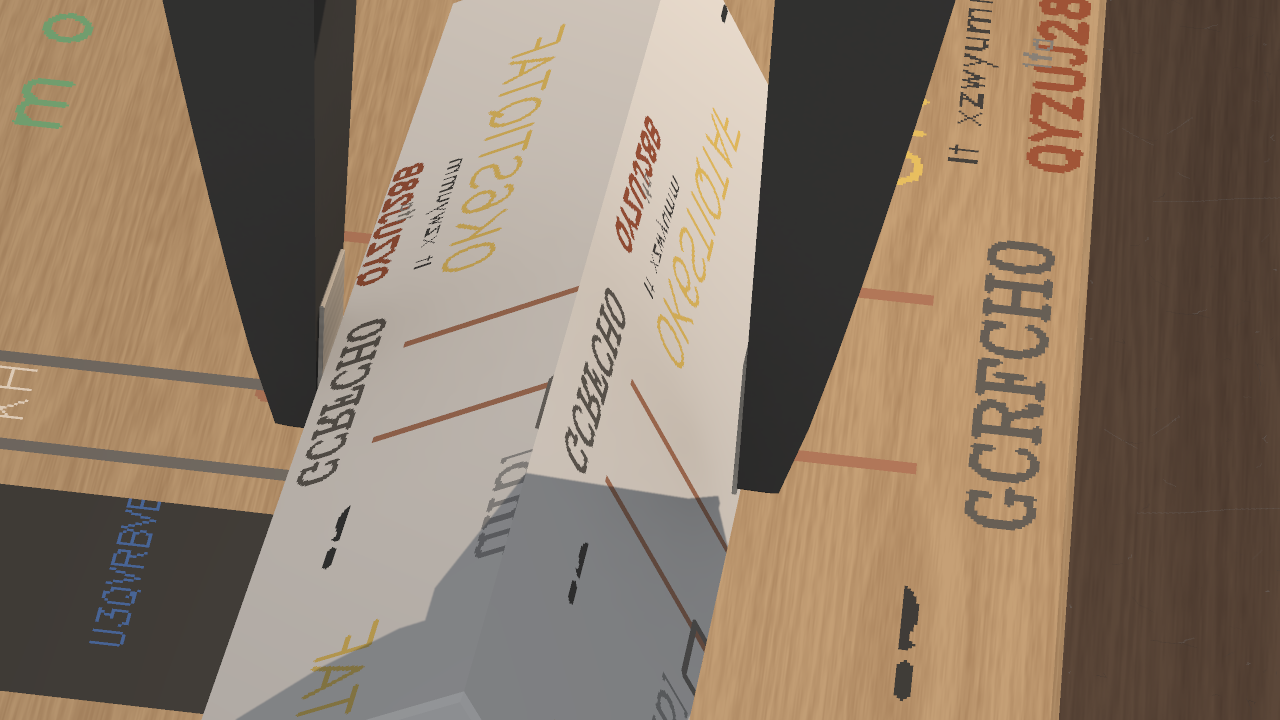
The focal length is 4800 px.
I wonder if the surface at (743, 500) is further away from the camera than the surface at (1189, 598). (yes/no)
No
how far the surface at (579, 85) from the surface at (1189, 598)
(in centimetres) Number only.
146.6
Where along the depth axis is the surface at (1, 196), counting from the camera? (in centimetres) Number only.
121.6
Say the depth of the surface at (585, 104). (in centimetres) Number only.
68.5
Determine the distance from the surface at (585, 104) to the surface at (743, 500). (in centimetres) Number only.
46.9
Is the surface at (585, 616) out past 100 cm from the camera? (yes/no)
No
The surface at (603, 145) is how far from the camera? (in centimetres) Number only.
67.2
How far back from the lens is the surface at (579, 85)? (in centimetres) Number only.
69.1
